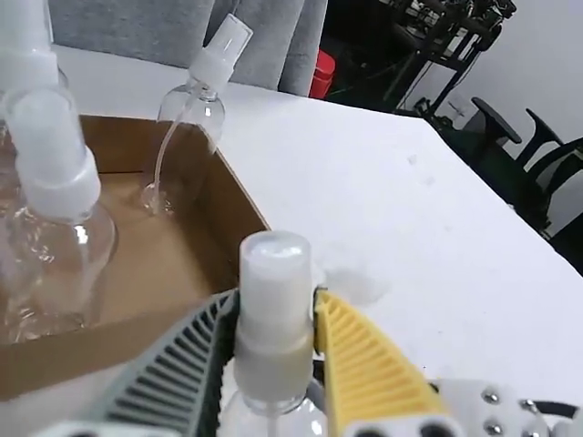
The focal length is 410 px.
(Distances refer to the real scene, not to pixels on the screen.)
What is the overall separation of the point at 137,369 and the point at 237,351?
0.112 ft

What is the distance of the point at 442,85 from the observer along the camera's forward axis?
2.498 metres

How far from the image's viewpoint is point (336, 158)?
0.488 meters

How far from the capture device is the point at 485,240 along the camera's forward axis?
49.4 centimetres

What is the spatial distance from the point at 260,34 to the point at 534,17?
2.168 meters

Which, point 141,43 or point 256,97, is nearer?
point 141,43

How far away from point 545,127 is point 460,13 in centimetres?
66.5

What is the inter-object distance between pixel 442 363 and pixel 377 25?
1981 millimetres

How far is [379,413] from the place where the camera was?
8.1 centimetres

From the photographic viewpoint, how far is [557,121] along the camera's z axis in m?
2.016

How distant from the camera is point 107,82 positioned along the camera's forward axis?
39.3cm

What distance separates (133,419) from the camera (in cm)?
7.6

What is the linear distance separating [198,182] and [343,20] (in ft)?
6.423

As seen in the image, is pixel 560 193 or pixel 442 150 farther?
pixel 560 193

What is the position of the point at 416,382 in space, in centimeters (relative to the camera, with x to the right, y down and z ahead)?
(2.6, 3.4, 8.7)

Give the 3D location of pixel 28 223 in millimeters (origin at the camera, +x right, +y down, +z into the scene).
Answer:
(-89, 1, 139)

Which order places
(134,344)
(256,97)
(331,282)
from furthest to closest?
(256,97), (331,282), (134,344)

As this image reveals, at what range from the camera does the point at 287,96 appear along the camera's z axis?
556 millimetres

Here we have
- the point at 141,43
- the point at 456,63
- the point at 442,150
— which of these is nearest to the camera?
the point at 141,43

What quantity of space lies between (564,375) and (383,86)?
1944 mm

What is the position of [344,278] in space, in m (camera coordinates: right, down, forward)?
(0.043, 0.049, 0.340)

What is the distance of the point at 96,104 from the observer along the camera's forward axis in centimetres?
36.5

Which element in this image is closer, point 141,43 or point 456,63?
point 141,43
